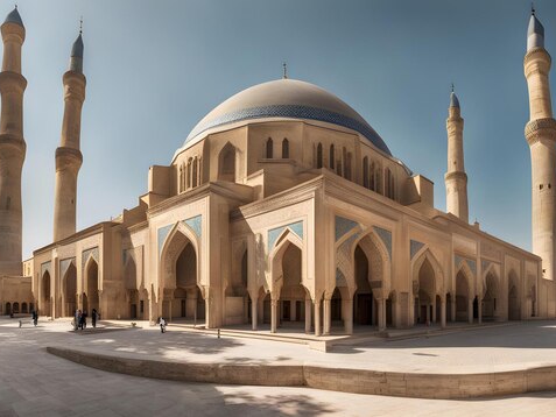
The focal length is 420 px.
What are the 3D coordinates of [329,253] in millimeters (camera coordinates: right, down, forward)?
(1644, 1429, 13411)

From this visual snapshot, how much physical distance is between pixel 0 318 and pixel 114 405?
28028 millimetres

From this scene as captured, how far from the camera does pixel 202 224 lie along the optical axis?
56.5 feet

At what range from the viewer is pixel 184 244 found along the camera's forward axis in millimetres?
19621

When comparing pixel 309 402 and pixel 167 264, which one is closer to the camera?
pixel 309 402

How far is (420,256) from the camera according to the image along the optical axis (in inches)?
717

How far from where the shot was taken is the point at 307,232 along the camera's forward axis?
1347 cm

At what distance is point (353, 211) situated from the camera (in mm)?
14631

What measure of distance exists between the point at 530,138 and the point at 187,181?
25.9 meters

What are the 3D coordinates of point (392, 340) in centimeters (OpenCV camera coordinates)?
(378, 437, 1382)

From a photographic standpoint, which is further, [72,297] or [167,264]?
[72,297]

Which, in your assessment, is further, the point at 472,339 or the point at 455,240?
the point at 455,240

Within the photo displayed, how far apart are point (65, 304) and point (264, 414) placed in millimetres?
25272

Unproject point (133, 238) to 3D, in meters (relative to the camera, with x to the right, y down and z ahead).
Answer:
(-7.87, 1.62, 23.24)

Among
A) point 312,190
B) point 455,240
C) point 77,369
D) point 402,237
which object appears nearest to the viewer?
point 77,369

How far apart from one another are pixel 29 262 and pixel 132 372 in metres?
40.3

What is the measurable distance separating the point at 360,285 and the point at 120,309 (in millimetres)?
13297

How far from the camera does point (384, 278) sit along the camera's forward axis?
15.7 m

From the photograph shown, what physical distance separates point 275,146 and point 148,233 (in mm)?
7747

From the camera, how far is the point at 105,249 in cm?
2353

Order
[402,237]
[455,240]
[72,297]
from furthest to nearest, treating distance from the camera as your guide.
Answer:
[72,297]
[455,240]
[402,237]

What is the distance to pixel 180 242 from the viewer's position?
19.4 m

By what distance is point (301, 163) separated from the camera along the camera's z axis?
21005 mm
